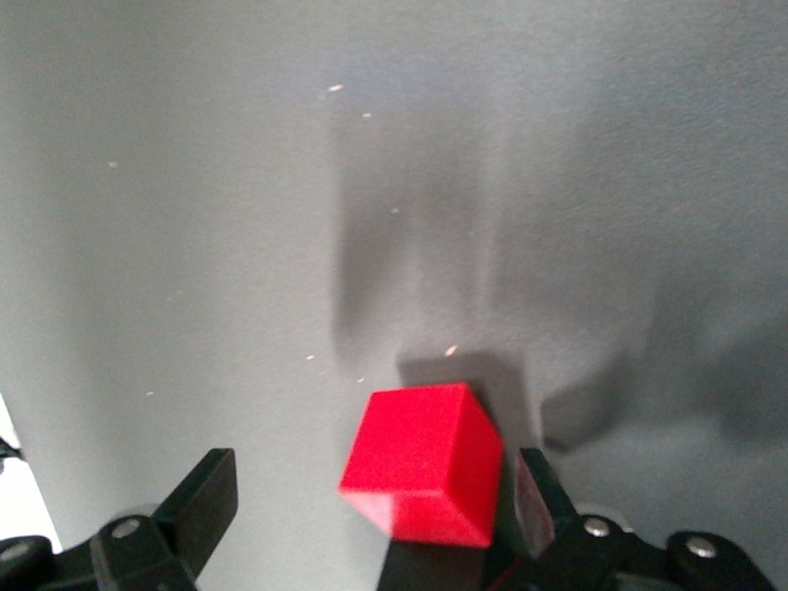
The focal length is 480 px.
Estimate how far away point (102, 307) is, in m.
0.224
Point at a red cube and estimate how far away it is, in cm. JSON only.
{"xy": [425, 462], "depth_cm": 12.3}
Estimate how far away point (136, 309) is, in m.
0.214
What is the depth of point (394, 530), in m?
0.141
